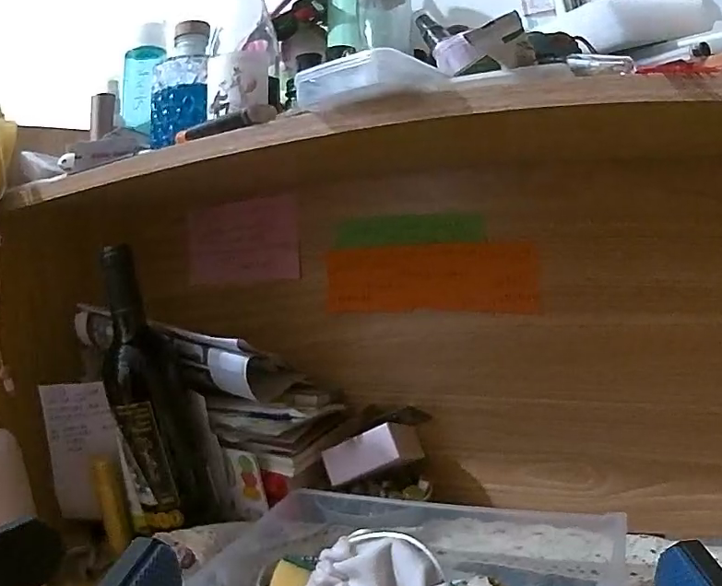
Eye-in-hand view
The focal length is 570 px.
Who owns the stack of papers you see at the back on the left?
I can't tell from the photo who owns the papers.
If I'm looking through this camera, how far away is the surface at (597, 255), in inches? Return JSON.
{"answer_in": 17.9}
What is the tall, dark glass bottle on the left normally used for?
It looks like a wine bottle, which is normally used to store and pour wine.
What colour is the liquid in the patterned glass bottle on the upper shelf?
The liquid is bright blue.
